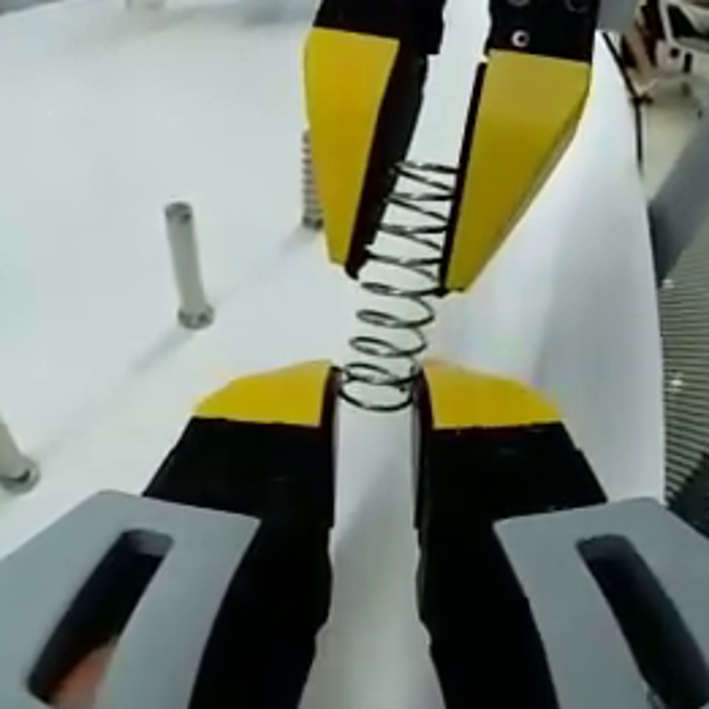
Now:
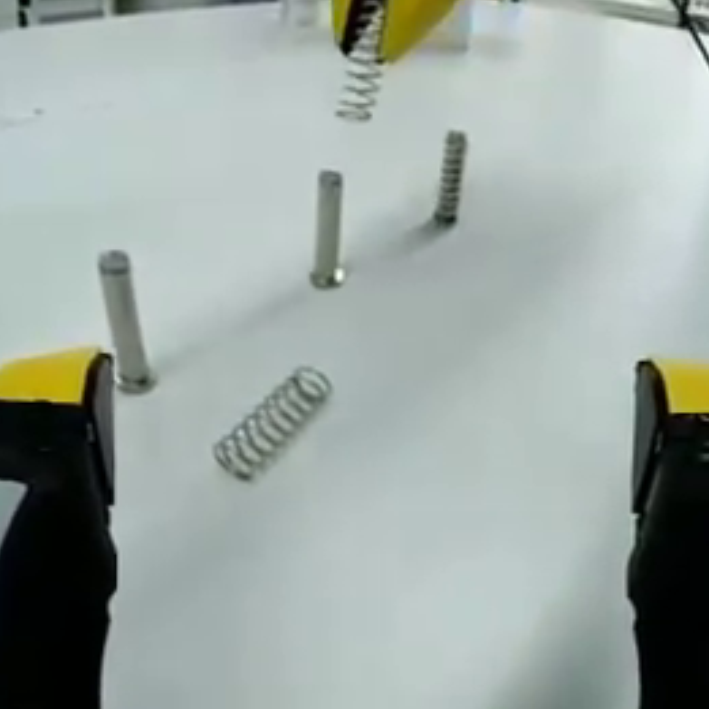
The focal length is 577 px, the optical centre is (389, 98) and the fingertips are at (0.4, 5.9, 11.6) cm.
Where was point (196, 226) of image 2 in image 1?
[55, 272]
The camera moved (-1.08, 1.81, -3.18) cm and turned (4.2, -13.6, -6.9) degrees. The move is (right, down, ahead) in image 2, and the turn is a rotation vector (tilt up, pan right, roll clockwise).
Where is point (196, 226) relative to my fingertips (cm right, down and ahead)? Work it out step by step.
Match in image 1: (55, 272)
Lens distortion: too large to triangulate
Depth by eye ≈ 32.3 cm
Right of the camera ≈ -11.4 cm
Down from the camera ≈ 7.6 cm
Offset = (right, down, depth) − fingertips = (-11.4, 7.6, 32.3) − (0.4, 5.9, 11.6) = (-11.8, 1.7, 20.7) cm
Would the fingertips close on that exact spot? no
